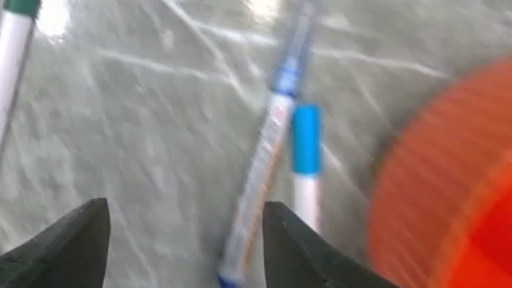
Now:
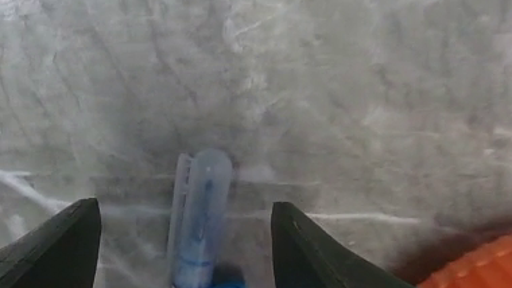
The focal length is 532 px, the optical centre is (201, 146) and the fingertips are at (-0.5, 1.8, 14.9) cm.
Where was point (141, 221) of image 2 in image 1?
[252, 45]
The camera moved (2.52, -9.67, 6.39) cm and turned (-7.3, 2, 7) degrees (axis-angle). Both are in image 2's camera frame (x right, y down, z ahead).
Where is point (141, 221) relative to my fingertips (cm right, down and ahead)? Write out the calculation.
In image 1: (252, 45)
Lens distortion: small
With the camera's turn undone = (252, 45) rotated by (7.3, -2, -7) degrees = (217, -31)
Disparity in y = -31 − 221 = -252 px
Pixels from centre = -31 − 146 = -177 px
Depth = (focal length × move down − pixels from centre × move ahead) ÷ disparity = (532 × (-9.67) − (-177) × 6.39) ÷ (-252) = (-5144.44 − (-1131.03)) ÷ (-252) = -4013.41 ÷ (-252) = 15.9 cm
Right of the camera = (x − centre x) × depth ÷ focal length = (141 − 201) × 15.9 ÷ 532 = -1.8 cm
Down from the camera = (y − centre y) × depth ÷ focal length = (221 − 146) × 15.9 ÷ 532 = 2.2 cm
Offset = (right, down, depth) − fingertips = (-1.8, 2.2, 15.9) − (-0.5, 1.8, 14.9) = (-1.3, 0.4, 1.0) cm
Between the fingers? yes
